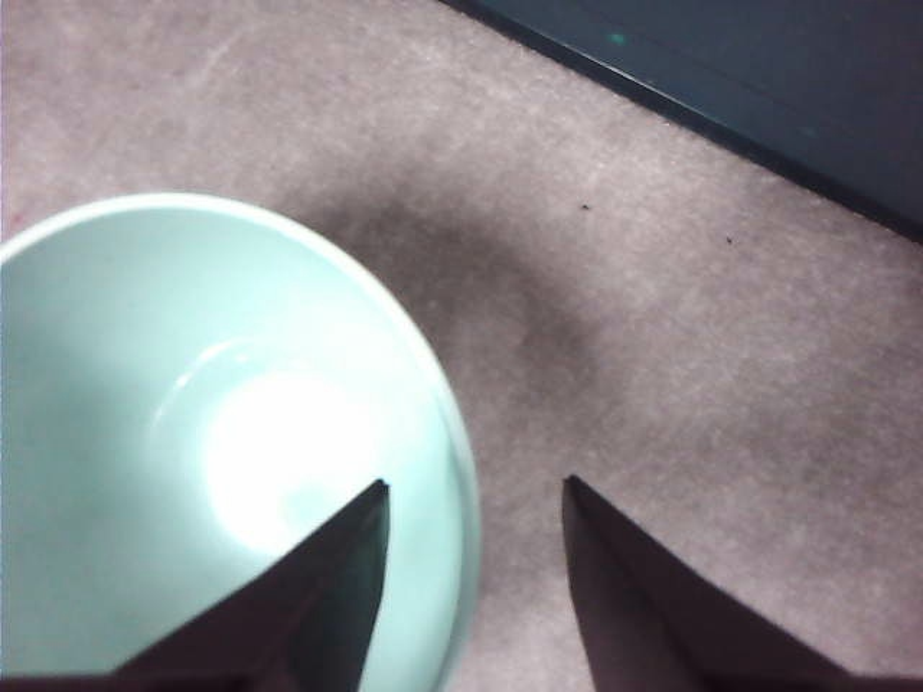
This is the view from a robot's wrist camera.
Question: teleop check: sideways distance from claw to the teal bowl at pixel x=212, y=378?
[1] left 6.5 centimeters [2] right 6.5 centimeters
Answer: 1

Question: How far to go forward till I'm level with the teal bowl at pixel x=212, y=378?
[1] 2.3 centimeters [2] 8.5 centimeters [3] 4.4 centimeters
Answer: 3

